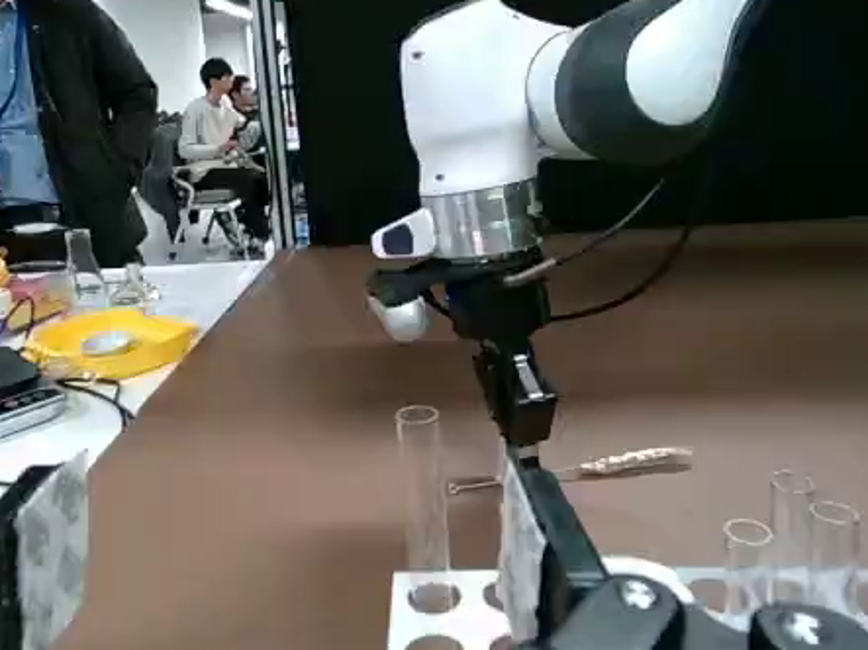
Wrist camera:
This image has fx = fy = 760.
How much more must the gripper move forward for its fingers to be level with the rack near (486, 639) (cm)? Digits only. 12.9
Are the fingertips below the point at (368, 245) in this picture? yes
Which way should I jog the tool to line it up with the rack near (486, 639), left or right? right
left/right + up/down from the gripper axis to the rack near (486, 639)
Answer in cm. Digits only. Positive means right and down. (6.6, 12.8)
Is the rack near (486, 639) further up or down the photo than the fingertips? down
